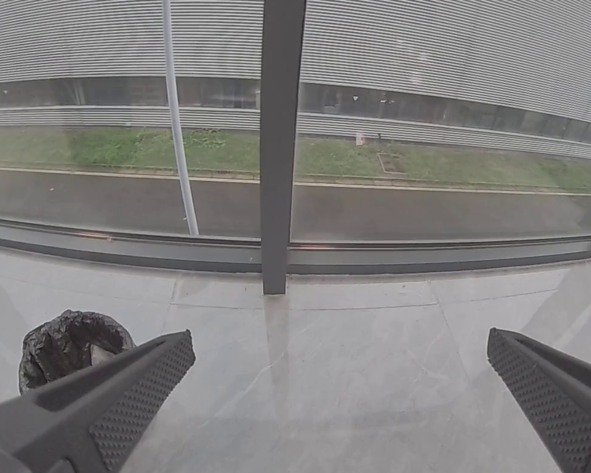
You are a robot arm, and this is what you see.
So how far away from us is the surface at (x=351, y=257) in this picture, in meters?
0.983 m.
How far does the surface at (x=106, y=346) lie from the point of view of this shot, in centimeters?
58.0 cm.
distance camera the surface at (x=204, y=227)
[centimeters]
96.4 cm.
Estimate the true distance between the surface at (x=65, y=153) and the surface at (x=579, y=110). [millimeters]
1541 mm.
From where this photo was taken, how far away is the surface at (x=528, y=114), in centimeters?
69.1 cm.
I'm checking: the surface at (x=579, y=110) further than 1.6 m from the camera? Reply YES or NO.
NO.
